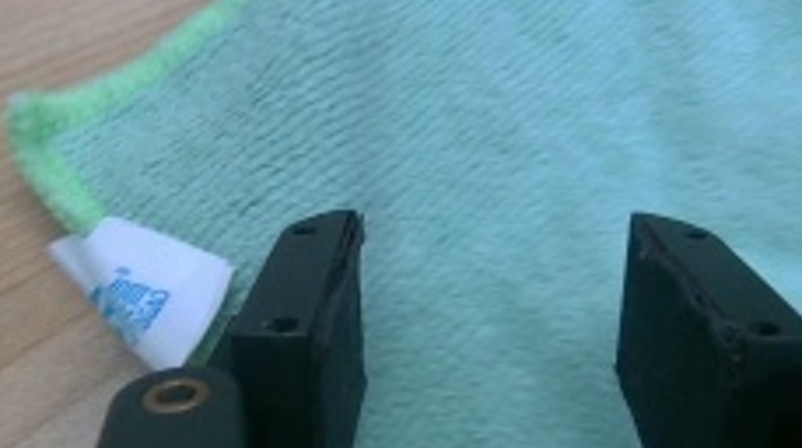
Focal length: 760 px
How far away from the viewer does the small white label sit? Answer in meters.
~0.100 metres
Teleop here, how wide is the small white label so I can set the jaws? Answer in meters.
~0.014 metres
